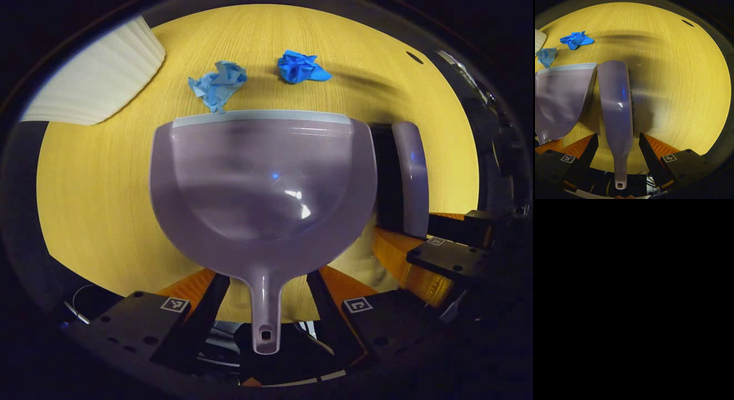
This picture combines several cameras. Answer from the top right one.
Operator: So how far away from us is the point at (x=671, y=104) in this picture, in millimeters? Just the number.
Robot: 168
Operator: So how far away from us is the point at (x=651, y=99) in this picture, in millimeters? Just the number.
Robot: 164
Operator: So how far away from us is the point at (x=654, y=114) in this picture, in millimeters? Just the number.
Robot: 168
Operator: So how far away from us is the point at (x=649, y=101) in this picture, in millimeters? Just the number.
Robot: 165
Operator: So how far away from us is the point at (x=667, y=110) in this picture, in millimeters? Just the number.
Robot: 168
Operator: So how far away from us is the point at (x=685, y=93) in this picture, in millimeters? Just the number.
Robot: 169
